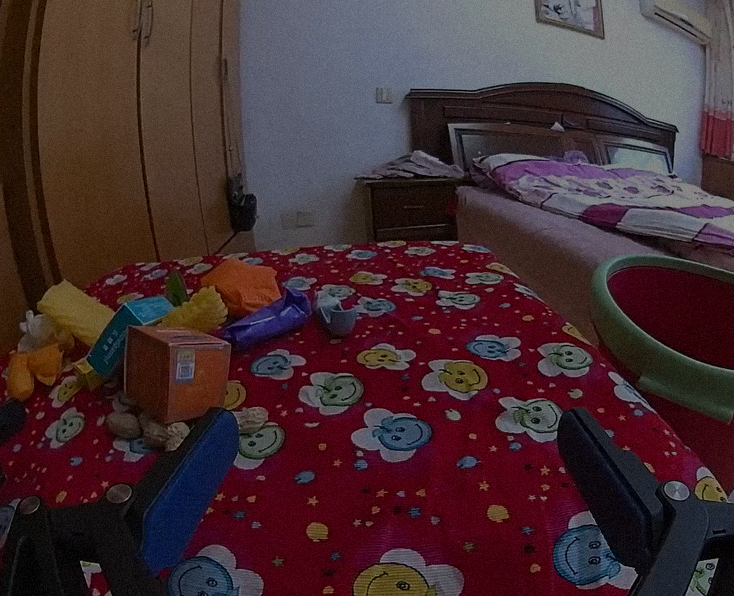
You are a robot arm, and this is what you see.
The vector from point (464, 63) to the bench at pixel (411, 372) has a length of 216 centimeters.
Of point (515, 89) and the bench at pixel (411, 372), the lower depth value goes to the bench at pixel (411, 372).
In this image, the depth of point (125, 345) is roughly 19 centimeters.
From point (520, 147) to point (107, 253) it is 199 centimeters.
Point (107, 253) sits 63 centimeters from the camera.
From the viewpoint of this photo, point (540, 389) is 20 centimeters away.
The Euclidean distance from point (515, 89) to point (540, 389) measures 221 centimeters.
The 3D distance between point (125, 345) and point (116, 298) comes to 27 centimeters.
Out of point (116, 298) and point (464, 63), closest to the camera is point (116, 298).
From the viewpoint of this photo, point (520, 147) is 187 centimeters away.
